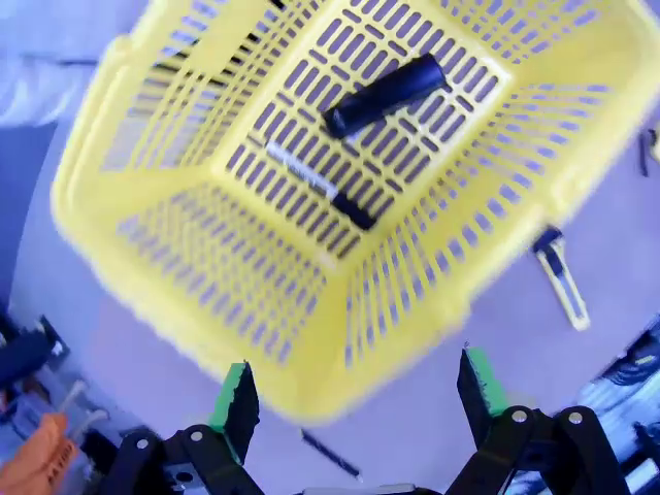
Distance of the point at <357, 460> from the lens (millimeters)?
roughly 499 mm
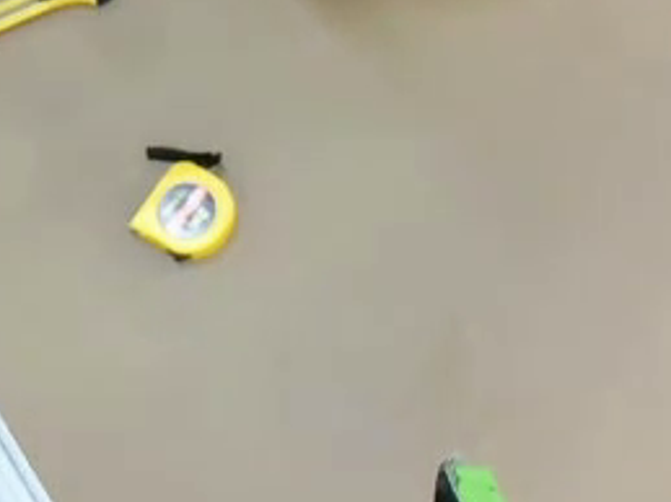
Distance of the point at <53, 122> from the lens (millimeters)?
roughly 650 mm
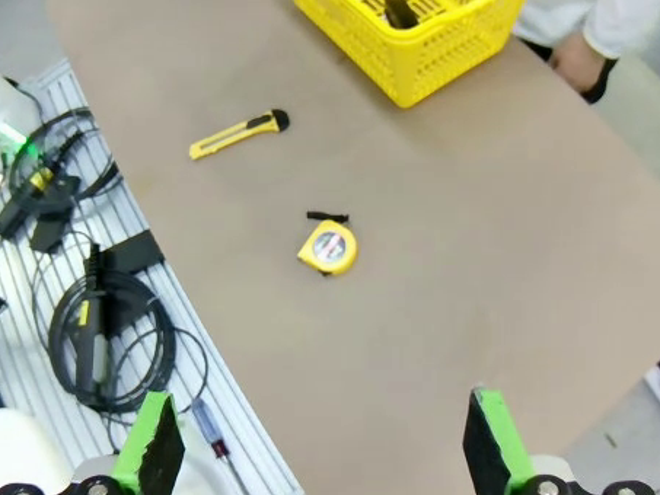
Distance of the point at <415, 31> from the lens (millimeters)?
roughly 510 mm
